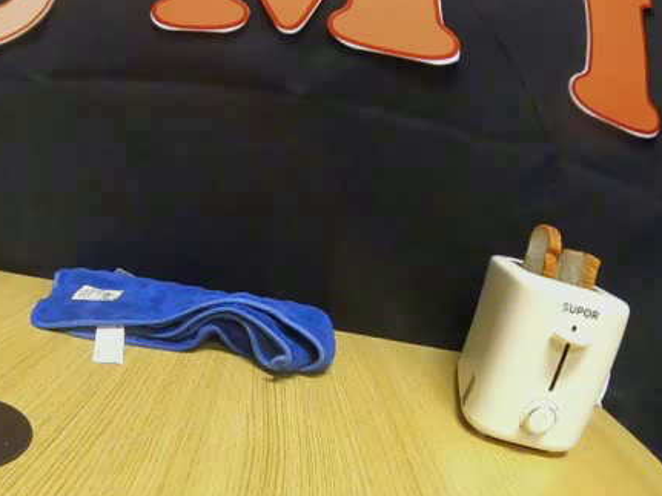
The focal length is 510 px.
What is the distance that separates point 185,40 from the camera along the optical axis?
0.568m

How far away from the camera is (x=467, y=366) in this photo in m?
0.531

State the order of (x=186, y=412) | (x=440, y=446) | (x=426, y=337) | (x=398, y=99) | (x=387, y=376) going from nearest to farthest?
(x=186, y=412) → (x=440, y=446) → (x=387, y=376) → (x=398, y=99) → (x=426, y=337)

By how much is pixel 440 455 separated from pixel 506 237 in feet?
1.149

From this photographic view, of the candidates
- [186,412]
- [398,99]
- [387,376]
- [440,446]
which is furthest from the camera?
[398,99]

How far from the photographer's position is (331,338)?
22.94 inches

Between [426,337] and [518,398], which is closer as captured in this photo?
[518,398]

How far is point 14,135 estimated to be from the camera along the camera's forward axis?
22.50 inches

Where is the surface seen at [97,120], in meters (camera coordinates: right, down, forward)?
(-0.291, -0.202, 0.579)

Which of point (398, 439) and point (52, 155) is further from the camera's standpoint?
point (52, 155)

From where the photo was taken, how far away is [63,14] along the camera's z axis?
0.546 m

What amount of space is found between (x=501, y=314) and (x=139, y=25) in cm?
57.2

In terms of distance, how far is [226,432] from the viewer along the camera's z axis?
34.0cm

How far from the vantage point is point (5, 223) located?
596mm

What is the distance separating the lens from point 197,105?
1.924 feet

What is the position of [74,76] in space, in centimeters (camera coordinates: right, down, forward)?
(-31.7, -27.9, 56.3)

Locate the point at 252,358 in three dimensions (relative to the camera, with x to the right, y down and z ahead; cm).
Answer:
(-8.2, 13.4, 51.1)

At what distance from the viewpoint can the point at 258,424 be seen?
0.365m

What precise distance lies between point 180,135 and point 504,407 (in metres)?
0.506

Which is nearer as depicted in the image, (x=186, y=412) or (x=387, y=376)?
(x=186, y=412)

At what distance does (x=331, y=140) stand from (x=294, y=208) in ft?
0.355

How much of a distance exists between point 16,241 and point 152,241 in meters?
0.215

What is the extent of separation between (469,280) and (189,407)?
0.423 metres
